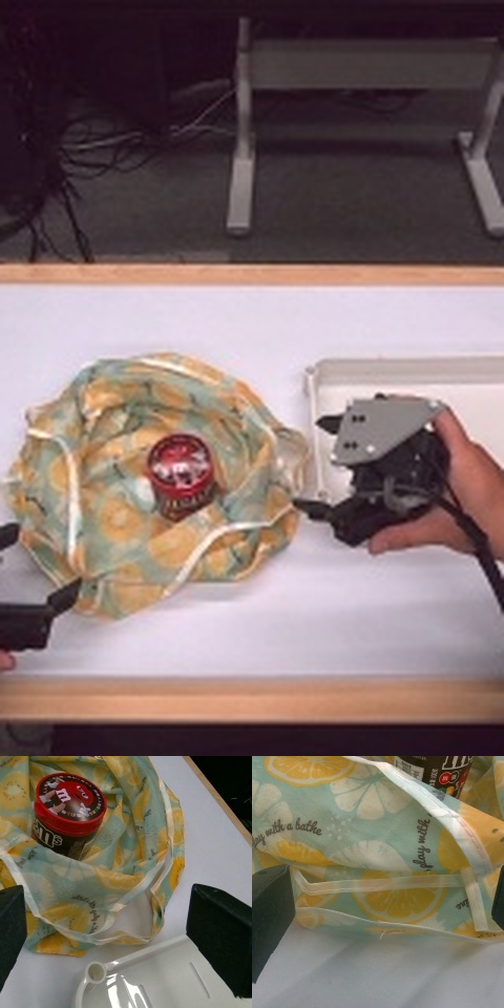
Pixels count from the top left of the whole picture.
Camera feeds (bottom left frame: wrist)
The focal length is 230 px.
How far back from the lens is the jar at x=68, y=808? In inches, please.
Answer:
That's 7.3 inches.
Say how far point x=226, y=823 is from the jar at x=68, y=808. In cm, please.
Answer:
Approximately 32.6 centimeters.
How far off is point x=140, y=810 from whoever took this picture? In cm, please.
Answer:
It's about 28.4 centimeters away.
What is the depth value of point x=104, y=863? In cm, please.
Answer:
Its depth is about 22.9 centimeters.
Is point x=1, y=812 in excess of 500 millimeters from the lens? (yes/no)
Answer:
no
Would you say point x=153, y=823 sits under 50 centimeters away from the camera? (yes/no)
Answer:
yes
